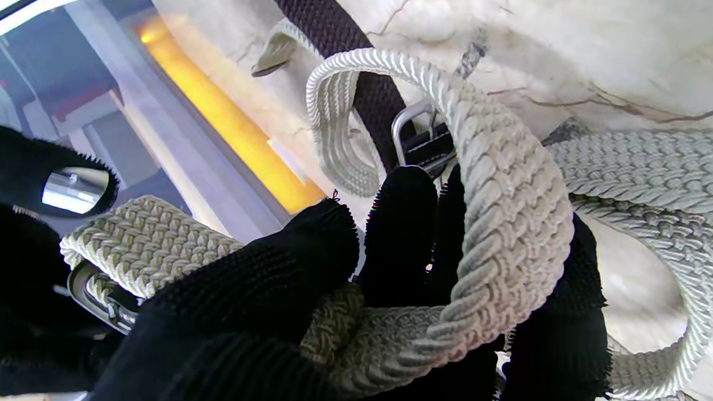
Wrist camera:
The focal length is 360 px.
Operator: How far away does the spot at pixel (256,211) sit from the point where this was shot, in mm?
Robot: Roughly 541 mm.
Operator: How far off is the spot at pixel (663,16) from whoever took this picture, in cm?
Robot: 10.6 cm or so.
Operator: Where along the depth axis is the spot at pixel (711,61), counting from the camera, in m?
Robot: The camera is 0.103 m from the spot at pixel (711,61).
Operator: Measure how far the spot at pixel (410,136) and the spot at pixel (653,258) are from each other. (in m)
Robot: roughly 0.127 m
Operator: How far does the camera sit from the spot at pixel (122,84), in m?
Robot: 0.726 m or so.
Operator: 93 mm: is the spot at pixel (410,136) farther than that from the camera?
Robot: yes
